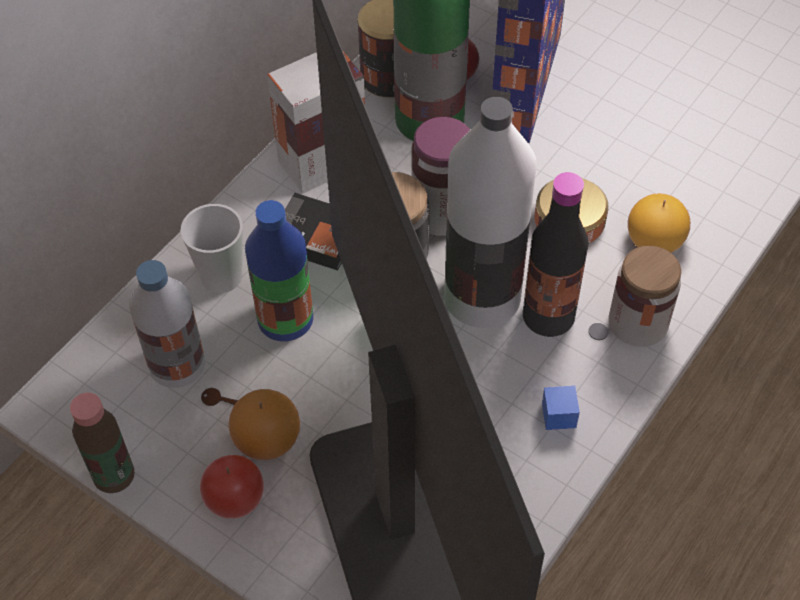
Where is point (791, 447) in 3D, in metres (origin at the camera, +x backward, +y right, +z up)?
(-2.156, 0.646, -0.243)

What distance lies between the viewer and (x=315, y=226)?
1523mm

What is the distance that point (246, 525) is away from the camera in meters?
1.336

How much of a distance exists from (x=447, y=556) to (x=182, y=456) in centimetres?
35.9

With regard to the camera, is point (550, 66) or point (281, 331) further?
point (550, 66)

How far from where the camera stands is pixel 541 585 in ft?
6.636

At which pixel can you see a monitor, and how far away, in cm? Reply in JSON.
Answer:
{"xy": [408, 398], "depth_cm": 109.6}

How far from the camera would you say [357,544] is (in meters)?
1.312

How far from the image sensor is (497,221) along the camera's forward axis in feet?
4.310

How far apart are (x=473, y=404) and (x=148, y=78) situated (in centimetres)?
122.2

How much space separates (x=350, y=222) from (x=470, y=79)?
0.539 meters

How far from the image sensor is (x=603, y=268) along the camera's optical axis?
151.8 centimetres

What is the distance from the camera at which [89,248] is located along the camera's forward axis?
2037 mm

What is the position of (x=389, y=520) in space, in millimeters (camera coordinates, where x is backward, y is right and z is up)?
(-1286, -10, -217)

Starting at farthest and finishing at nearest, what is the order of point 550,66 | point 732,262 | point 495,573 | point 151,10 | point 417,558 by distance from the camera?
1. point 151,10
2. point 550,66
3. point 732,262
4. point 417,558
5. point 495,573

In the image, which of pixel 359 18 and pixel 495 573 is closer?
pixel 495 573

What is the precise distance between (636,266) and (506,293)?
14.3cm

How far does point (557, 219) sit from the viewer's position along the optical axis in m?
1.318
